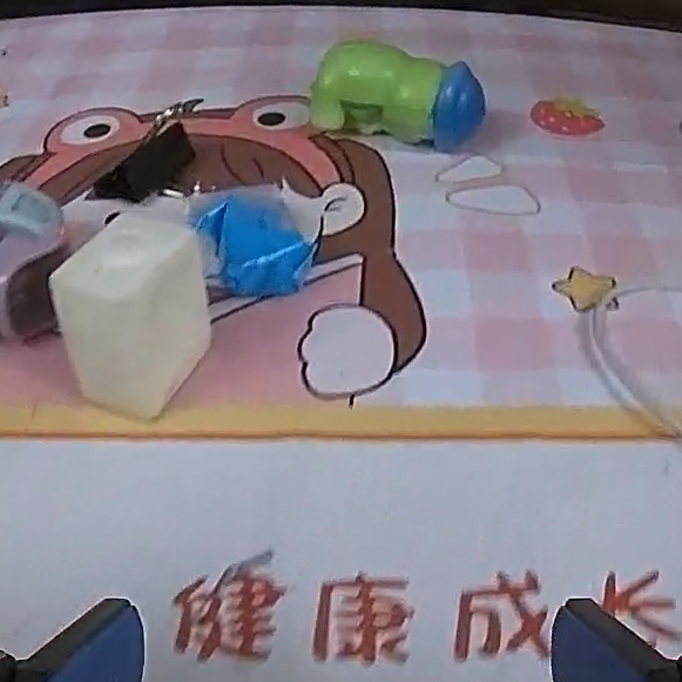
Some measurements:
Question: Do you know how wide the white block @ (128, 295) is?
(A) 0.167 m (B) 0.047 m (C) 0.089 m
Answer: (B)

